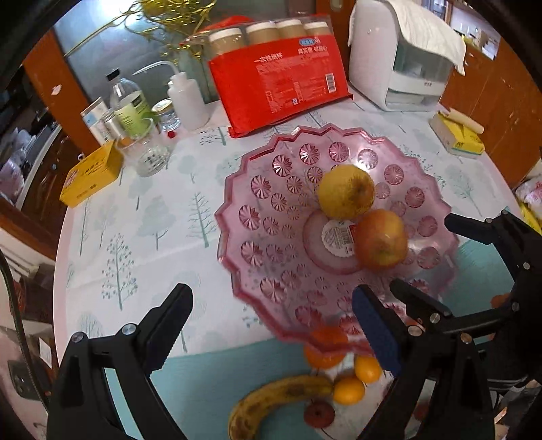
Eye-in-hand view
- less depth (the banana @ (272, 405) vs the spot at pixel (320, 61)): The banana @ (272, 405)
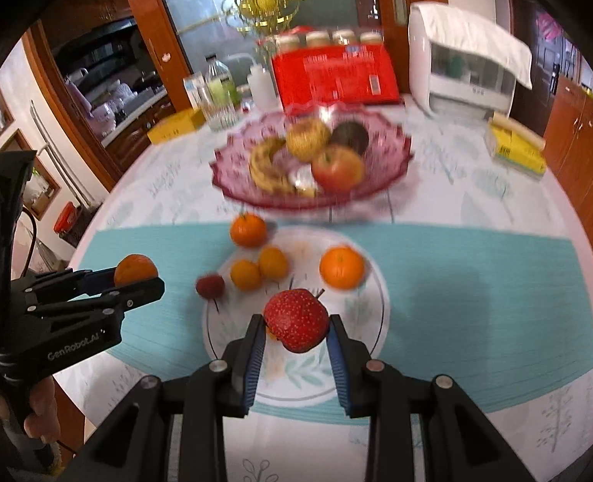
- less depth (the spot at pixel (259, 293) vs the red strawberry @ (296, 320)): The red strawberry @ (296, 320)
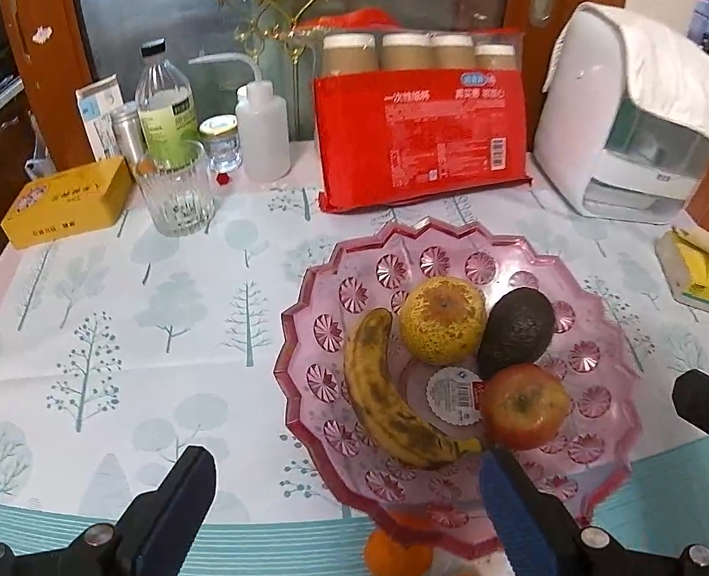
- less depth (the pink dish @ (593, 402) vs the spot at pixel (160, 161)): The pink dish @ (593, 402)
